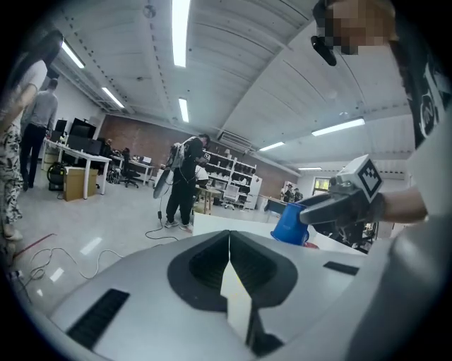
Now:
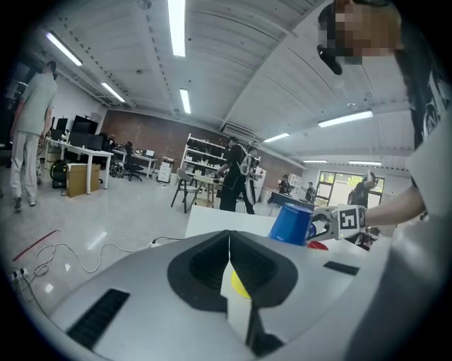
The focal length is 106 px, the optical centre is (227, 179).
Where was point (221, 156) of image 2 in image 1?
[217, 165]
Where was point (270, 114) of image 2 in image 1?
[266, 124]
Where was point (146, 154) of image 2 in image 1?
[143, 160]
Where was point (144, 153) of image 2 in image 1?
[141, 160]
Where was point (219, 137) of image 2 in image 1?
[216, 145]
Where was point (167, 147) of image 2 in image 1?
[164, 154]
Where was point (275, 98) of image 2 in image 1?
[271, 108]
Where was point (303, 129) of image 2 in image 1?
[297, 138]
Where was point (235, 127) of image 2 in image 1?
[232, 136]
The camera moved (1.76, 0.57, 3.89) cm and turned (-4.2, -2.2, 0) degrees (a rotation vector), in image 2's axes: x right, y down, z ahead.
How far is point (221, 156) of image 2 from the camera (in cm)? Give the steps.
Match in image 1: (217, 165)
Lens distortion: small
With the camera's turn undone = (217, 165) rotated by (4.2, 2.2, 0) degrees = (221, 157)
Parallax in y = 157 - 156 = 1 px, too small to triangulate
Depth by eye ~ 401.0 cm
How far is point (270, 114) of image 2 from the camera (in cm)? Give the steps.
Match in image 1: (266, 124)
Lens distortion: too large to triangulate
Depth by eye ~ 262.6 cm
